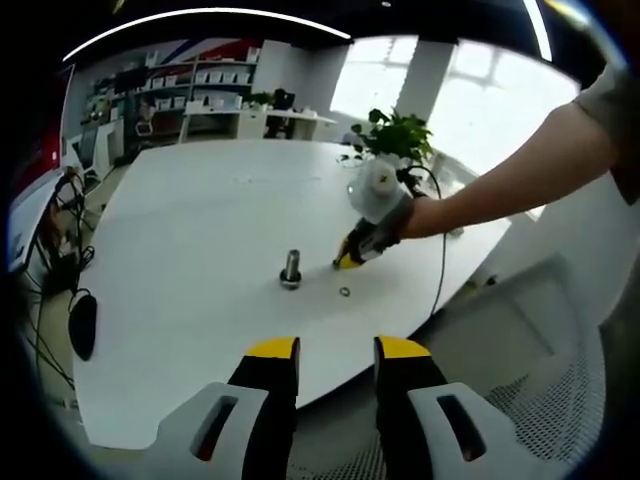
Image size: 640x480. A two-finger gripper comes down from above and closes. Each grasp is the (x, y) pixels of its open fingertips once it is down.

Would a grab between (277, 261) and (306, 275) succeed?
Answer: Yes

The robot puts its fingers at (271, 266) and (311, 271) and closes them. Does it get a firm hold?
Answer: Yes

